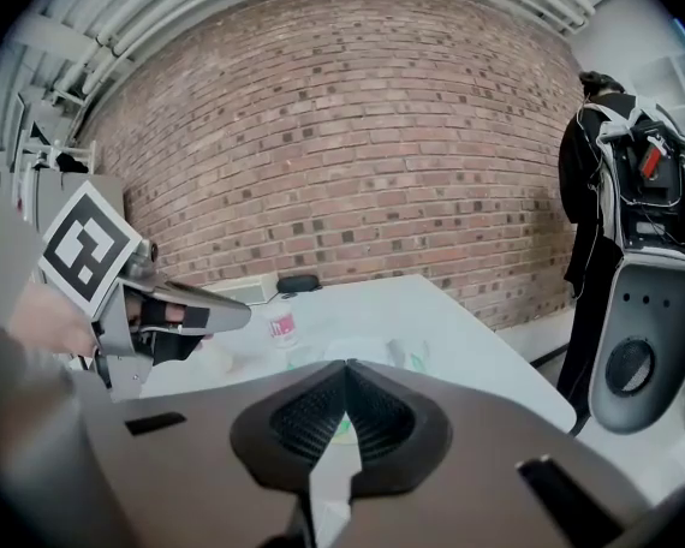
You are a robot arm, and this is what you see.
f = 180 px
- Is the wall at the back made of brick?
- Yes, it's brick.
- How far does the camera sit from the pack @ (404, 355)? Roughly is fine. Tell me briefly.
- The distance between the lens and the pack @ (404, 355) is 19 centimetres.
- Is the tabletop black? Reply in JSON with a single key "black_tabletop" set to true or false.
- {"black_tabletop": false}
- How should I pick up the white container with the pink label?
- Grip it gently around its sides and keep it upright as you lift it.
